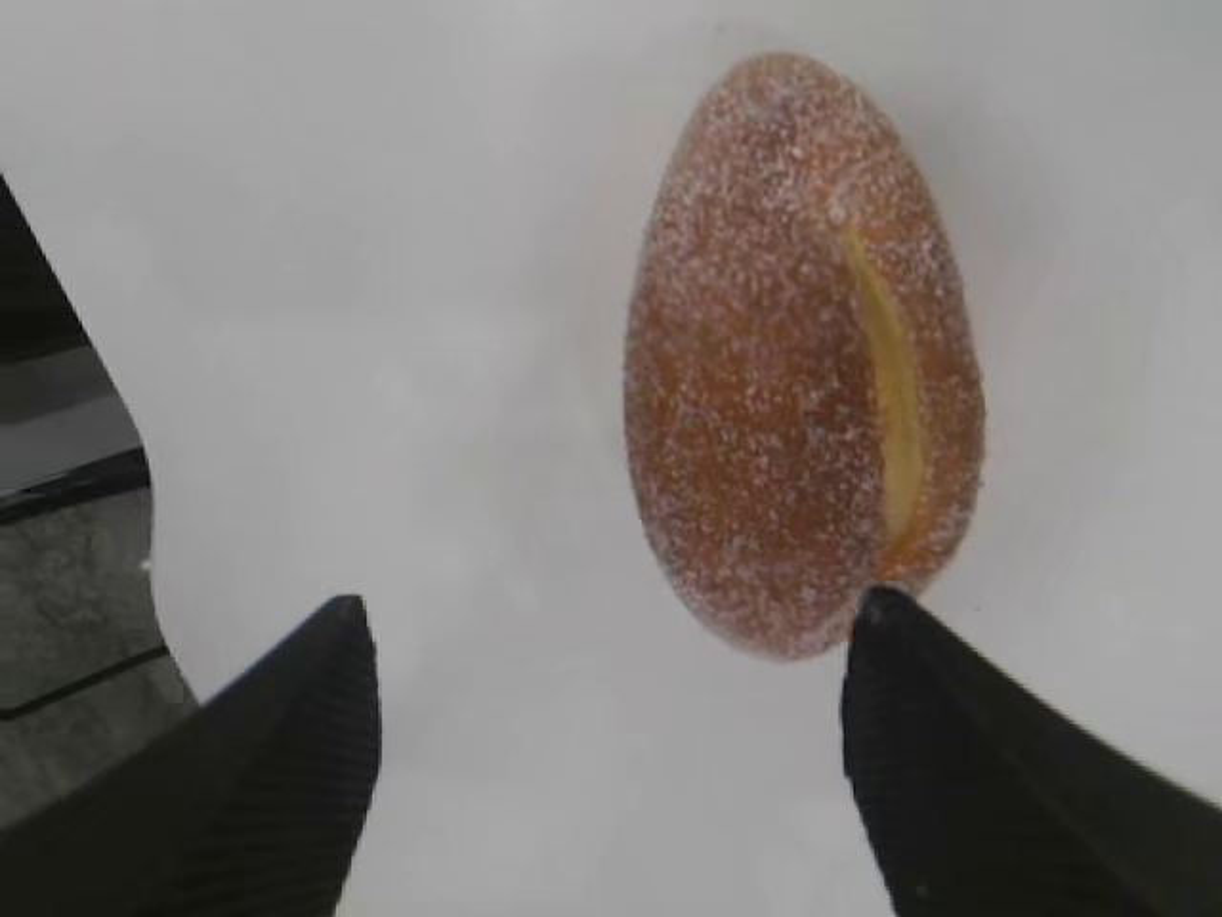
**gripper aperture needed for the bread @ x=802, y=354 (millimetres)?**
57 millimetres

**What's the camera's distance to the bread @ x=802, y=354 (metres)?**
0.146 metres

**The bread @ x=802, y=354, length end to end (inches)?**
4.3 inches

